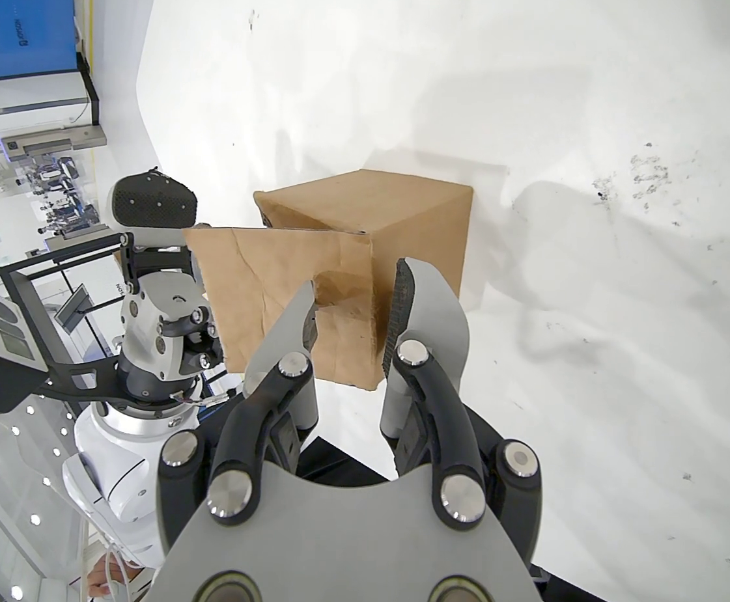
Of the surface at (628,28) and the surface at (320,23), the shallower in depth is the surface at (628,28).
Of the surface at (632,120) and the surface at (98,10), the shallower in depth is the surface at (632,120).
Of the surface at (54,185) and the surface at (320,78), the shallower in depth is the surface at (320,78).
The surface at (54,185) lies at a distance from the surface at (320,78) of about 539.6 centimetres.
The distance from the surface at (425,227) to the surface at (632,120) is 8.5 centimetres.
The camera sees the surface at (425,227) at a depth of 13.5 centimetres.
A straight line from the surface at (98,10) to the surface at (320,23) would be 382.9 centimetres long.
